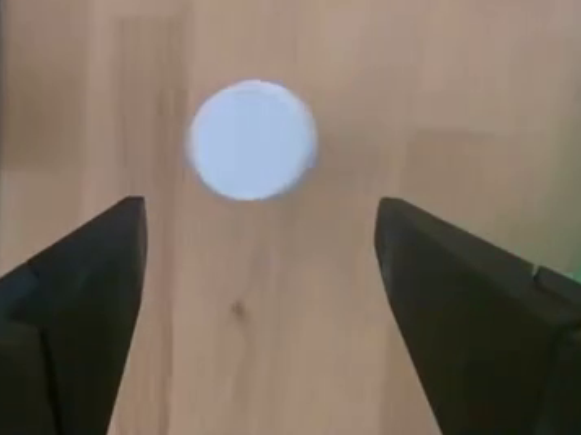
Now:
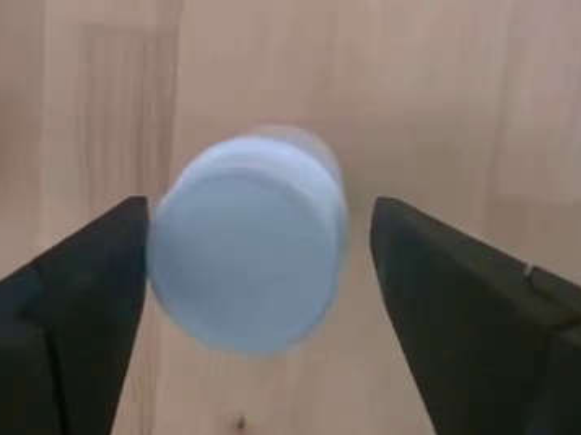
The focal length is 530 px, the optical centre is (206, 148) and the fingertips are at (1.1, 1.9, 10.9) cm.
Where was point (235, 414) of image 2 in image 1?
[234, 299]
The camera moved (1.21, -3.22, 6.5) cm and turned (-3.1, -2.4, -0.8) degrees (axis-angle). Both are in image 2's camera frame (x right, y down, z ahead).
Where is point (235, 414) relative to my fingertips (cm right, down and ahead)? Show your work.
Same point in image 1: (234, 299)
Lens distortion: small
With the camera's turn undone = (234, 299) rotated by (3.1, 2.4, 0.8) degrees = (254, 269)
Shift in y = 269 − 414 = -145 px
Pixels from centre = 269 − 148 = 121 px
Depth = (focal length × move down − pixels from centre × move ahead) / shift = (530 × (-3.22) − 121 × 6.5) / (-145) = (-1706.6 − 786.5) / (-145) = -2493.1 / (-145) = 17.2 cm
Right of the camera = (x − centre x) × depth / focal length = (235 − 206) × 17.2 / 530 = 0.9 cm
Down from the camera = (y − centre y) × depth / focal length = (414 − 148) × 17.2 / 530 = 8.6 cm
From the fingertips = (right, down, depth) − fingertips = (0.9, 8.6, 17.2) − (1.1, 1.9, 10.9) = (-0.2, 6.7, 6.3) cm
Between the fingers? no
